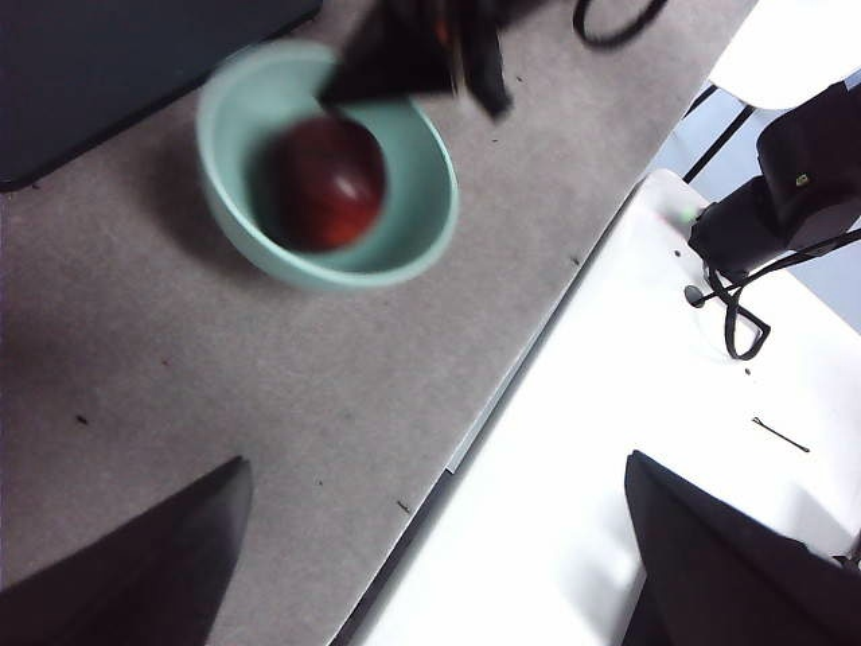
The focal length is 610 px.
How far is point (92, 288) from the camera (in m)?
0.298
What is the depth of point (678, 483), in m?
0.105
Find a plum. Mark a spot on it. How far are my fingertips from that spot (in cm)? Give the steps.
Where the fingertips would meet: pixel (445, 470), depth ≈ 12.3 cm
Plum: pixel (326, 182), depth ≈ 30.1 cm
Ahead = object depth - fingertip depth = 30.1 - 12.3 = 17.8 cm
Right of the fingertips ≈ -5.7 cm
Down from the fingertips ≈ -9.9 cm
Straight-line distance = √(ahead² + right² + down²) = √(17.8² + (-5.7)² + (-9.9)²) = 21.2 cm
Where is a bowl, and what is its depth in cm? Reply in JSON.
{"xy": [419, 229], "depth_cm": 34.3}
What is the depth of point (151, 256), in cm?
31.6
